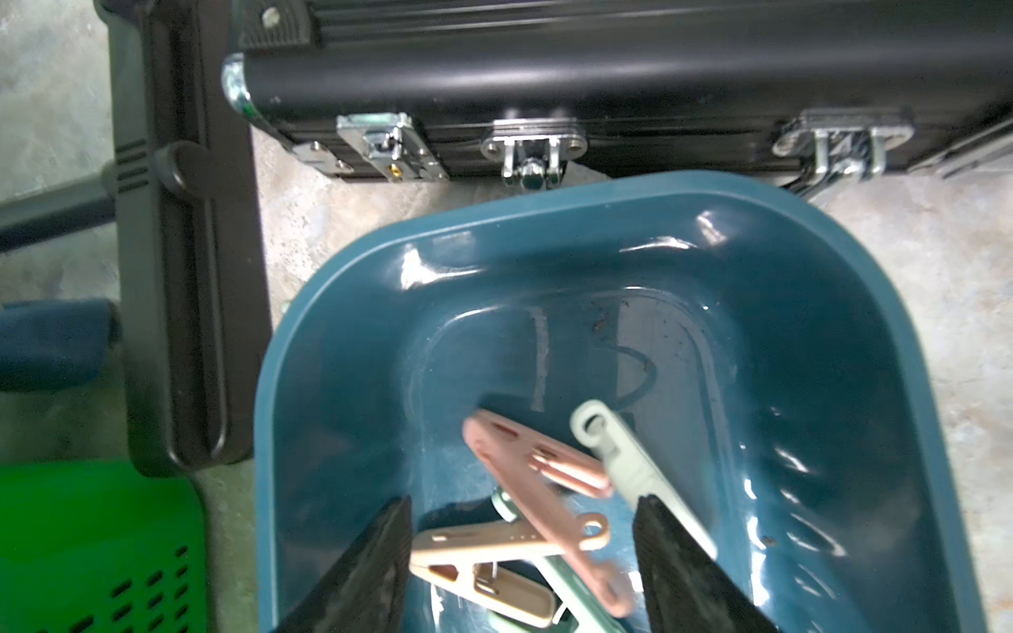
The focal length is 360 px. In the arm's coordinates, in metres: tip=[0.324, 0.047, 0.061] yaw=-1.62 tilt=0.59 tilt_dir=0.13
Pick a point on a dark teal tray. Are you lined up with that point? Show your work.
Dark teal tray: at (680, 297)
Going straight down, the gripper lands at: (529, 471)
Gap right in the picture: about 0.059 m
Gap up in the picture: about 0.063 m
Picture right, in the arm's axes = (cos(yaw), sin(yaw)) = (cos(-1.62), sin(-1.62)) = (-0.049, -0.999)
Picture up, in the arm's axes = (-sin(yaw), cos(yaw)) = (0.999, -0.049)
Move = gap right * picture right + gap up * picture up = 0.059 * (-0.049, -0.999) + 0.063 * (0.999, -0.049) = (0.060, -0.062) m
Goal = tip + move = (0.324, 0.047) + (0.060, -0.062) = (0.384, -0.015) m
Distance to move = sqrt(0.060^2 + (-0.062)^2) = 0.086 m
Lined up (within 0.02 m)? 0.086 >= 0.02, so no
